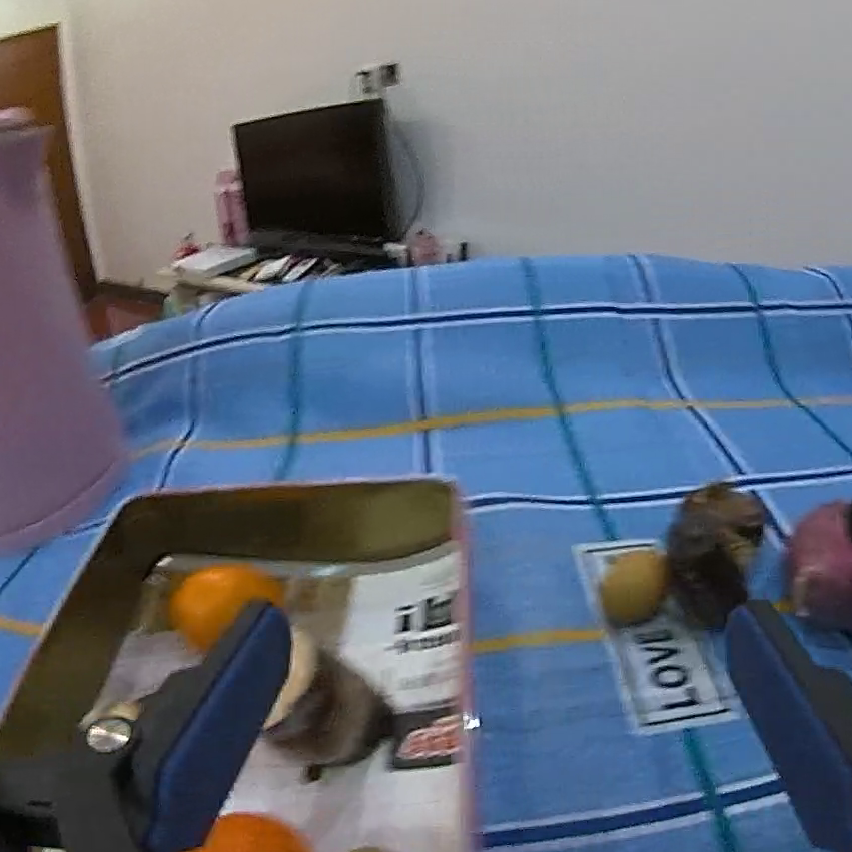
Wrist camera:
Tell me if the small yellow fruit at (636, 578) is wider than 0.5 in. True or false?

true

Judging from the image, how far is the reddish-purple fruit at (842, 587) from the small yellow fruit at (636, 578)? Measure in inches. Just the number.

3.0

